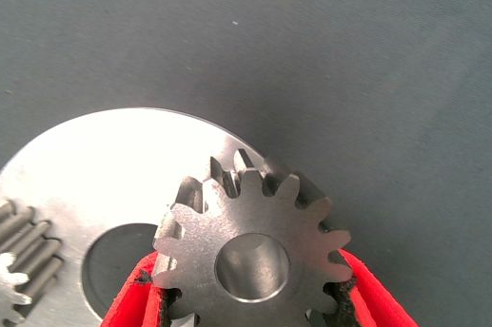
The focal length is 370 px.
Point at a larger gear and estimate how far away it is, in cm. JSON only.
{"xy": [249, 286], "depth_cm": 8.0}
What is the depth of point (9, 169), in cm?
13.8
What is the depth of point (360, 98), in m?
0.14
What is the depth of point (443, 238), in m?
0.15
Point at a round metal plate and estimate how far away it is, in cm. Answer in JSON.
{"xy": [106, 170], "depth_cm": 13.7}
